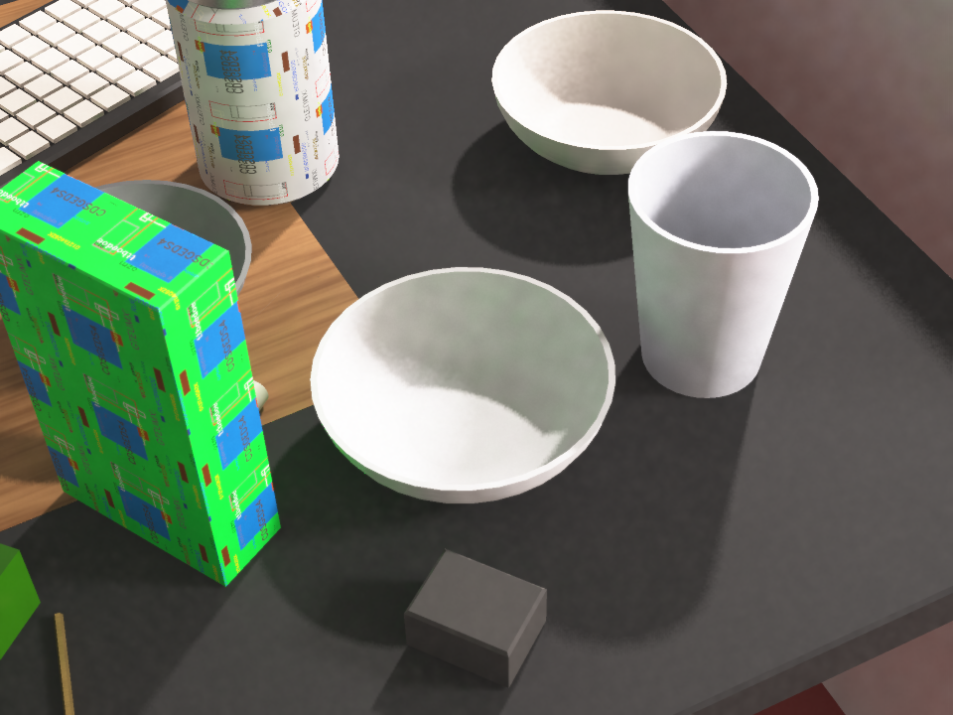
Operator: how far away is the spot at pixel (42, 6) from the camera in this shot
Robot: roughly 924 millimetres
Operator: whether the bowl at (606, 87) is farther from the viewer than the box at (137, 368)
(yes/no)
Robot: yes
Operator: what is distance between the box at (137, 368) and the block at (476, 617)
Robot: roughly 166 millimetres
